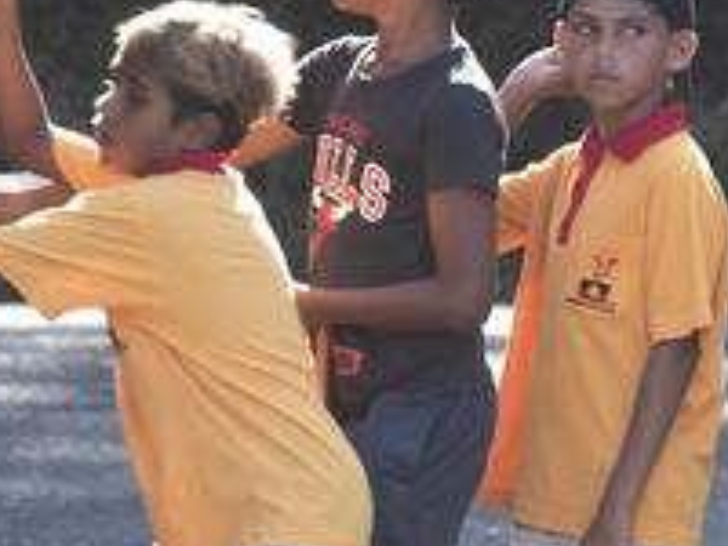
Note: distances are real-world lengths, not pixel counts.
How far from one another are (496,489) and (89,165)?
2.69ft

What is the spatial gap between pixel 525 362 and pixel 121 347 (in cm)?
125

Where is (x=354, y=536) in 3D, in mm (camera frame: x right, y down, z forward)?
(-12, 354, 12466)

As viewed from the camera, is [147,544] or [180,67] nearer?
[180,67]

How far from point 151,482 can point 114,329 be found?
0.93 ft

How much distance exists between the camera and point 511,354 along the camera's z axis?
44.9 ft

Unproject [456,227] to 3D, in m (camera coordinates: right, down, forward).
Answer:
(0.13, -0.06, 12.87)

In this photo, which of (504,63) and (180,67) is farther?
(504,63)

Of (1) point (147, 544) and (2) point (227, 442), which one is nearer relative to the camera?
(2) point (227, 442)

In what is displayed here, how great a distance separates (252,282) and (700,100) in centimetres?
3282

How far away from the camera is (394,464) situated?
13011 mm

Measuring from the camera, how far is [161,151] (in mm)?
12358

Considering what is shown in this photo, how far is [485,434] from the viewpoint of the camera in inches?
522

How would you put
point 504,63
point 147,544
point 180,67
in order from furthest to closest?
1. point 504,63
2. point 147,544
3. point 180,67

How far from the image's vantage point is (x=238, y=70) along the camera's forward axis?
12.3 meters

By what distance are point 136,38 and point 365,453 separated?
98 centimetres

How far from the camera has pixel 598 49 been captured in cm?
1338

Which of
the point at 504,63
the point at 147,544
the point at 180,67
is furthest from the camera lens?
the point at 504,63

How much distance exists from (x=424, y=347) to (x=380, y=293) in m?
0.18

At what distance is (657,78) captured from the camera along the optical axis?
1340cm

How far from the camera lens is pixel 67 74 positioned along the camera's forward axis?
46720mm

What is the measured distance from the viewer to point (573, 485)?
13.4 m

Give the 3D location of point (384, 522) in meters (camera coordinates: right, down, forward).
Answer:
(0.03, 0.35, 12.98)
